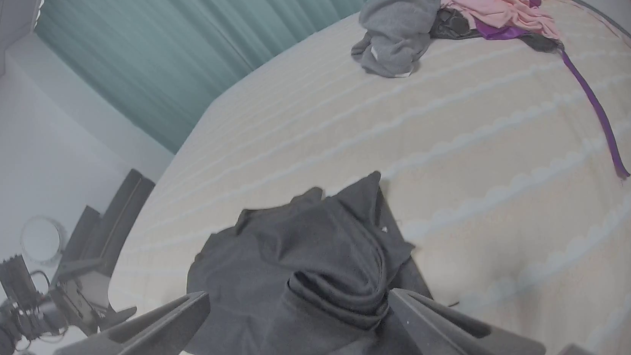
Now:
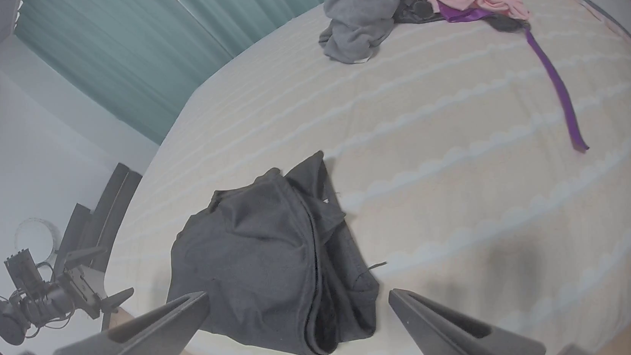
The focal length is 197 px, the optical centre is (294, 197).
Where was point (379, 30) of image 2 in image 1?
[418, 45]
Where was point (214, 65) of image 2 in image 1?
[233, 77]
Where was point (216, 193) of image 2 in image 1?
[245, 212]
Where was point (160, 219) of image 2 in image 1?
[174, 233]
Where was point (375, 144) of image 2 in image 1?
[435, 166]
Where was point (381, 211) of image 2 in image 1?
[450, 243]
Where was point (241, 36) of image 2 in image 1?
[261, 49]
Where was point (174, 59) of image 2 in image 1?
[194, 69]
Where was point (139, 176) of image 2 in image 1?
[151, 184]
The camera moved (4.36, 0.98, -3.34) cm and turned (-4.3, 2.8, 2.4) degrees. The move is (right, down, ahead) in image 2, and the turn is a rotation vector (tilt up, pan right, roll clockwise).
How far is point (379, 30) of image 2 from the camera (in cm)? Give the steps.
In image 1: (418, 45)
Lens distortion: too large to triangulate
Depth by eye: about 30.3 cm
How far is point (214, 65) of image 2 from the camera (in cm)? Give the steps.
In image 1: (233, 77)
Lens distortion: too large to triangulate
Depth by eye: about 144.2 cm
